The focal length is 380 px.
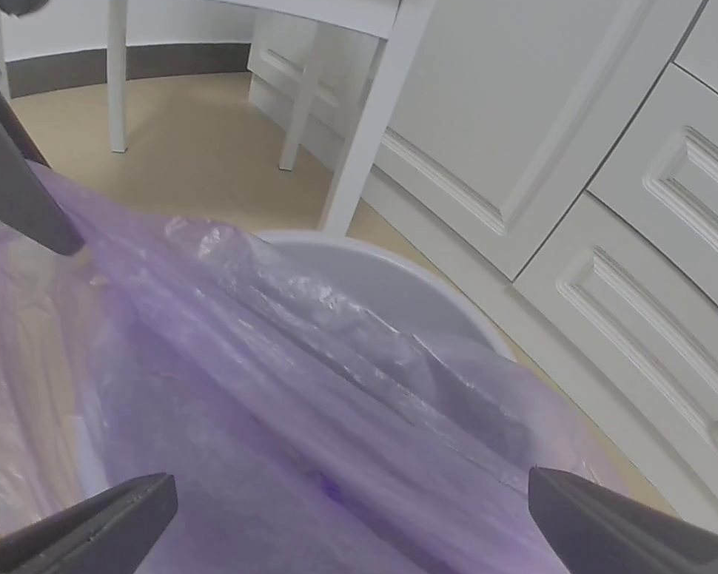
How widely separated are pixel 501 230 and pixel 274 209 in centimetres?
37.1

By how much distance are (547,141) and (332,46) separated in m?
0.44

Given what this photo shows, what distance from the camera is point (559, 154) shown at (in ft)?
1.46

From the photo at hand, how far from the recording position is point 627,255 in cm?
42.1

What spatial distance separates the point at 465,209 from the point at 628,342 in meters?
0.30

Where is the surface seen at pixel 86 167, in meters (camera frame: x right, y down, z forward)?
(-0.477, -0.210, 0.564)

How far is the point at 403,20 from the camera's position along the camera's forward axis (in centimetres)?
25.4

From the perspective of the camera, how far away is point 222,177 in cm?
65.8

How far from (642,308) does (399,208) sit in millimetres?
423

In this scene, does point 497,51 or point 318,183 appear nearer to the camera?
point 497,51

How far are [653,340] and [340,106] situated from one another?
0.64 meters

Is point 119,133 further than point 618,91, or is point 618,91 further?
point 119,133

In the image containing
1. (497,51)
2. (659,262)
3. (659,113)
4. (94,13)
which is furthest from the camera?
(94,13)

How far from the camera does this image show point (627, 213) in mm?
403

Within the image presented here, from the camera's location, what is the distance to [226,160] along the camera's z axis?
702 millimetres

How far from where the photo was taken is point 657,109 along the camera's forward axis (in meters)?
0.34

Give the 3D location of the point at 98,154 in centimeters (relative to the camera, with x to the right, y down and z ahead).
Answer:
(-47.8, -24.6, 59.7)

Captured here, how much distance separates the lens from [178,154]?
0.67 m

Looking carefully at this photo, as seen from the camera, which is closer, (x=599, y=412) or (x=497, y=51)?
(x=497, y=51)

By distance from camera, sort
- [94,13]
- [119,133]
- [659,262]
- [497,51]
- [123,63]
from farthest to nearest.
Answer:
1. [94,13]
2. [119,133]
3. [123,63]
4. [497,51]
5. [659,262]

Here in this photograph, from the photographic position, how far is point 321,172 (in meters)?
0.77

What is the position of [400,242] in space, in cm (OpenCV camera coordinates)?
(7.4, -7.9, 68.6)

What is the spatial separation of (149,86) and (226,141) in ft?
1.11
